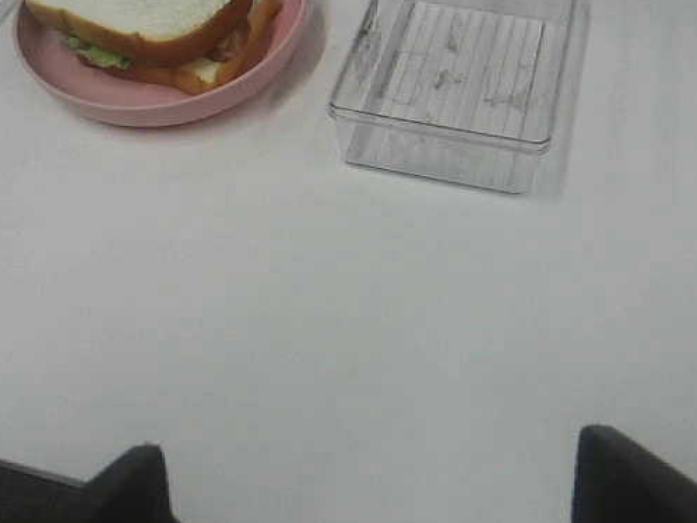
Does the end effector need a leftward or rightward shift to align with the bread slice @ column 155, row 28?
left

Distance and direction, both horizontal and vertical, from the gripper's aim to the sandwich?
10.1 cm to the left, 6.8 cm up

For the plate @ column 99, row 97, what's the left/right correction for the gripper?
16.8 cm to the left

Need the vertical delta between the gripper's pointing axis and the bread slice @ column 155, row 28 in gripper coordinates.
7.6 cm up

